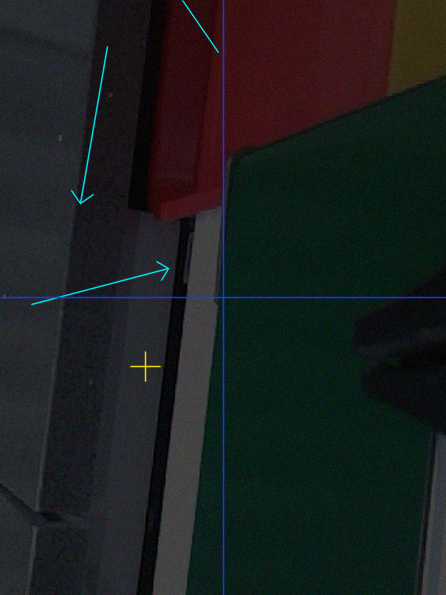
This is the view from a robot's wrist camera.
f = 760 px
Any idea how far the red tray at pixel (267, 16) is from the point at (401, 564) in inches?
15.0

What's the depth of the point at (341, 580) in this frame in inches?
10.6

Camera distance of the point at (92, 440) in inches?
20.4

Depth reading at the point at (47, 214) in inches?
22.3

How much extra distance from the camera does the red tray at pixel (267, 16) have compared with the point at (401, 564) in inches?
10.5

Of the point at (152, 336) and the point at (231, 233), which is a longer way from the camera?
point at (152, 336)

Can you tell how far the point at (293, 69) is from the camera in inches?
18.8

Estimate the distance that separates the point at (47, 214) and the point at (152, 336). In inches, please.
4.7

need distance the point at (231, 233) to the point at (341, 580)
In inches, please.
6.9

